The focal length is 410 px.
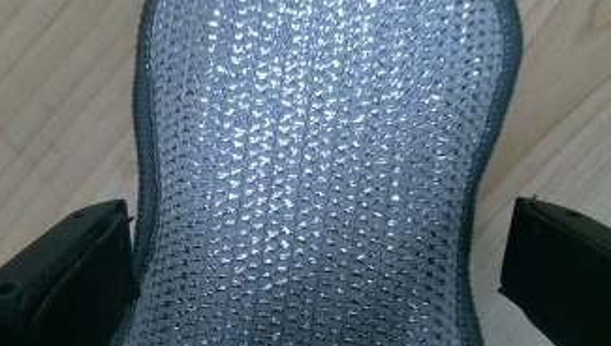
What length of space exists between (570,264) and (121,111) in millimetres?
116

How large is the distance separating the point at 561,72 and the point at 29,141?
0.511 ft

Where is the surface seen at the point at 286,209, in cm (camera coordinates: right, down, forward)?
(-0.4, 0.8, 8.6)

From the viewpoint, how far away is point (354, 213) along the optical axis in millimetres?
86

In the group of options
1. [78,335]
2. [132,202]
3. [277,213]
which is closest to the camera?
[78,335]

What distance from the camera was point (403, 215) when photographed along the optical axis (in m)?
0.087

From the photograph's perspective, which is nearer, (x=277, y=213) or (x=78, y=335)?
(x=78, y=335)

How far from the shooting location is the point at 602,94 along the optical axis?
0.119 meters

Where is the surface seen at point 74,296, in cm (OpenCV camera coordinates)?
(-3.8, 2.0, 6.3)

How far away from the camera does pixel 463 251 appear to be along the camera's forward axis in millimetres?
89

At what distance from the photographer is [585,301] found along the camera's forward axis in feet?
0.239

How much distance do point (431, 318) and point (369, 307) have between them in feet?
0.044

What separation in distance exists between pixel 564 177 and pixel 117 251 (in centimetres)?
11.6

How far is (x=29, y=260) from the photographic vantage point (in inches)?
2.39

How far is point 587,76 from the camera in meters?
0.119

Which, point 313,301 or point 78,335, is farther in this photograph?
point 313,301

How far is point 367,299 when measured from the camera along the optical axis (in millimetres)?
86

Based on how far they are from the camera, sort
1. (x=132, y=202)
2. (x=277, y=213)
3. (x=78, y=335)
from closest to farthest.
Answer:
(x=78, y=335) < (x=277, y=213) < (x=132, y=202)

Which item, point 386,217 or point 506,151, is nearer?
point 386,217

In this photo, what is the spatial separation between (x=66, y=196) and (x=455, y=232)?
10.7 centimetres

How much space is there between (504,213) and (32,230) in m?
0.137

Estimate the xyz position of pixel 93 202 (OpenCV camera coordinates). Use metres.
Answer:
(-0.063, 0.009, 0.117)

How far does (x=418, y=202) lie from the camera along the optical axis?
0.087m
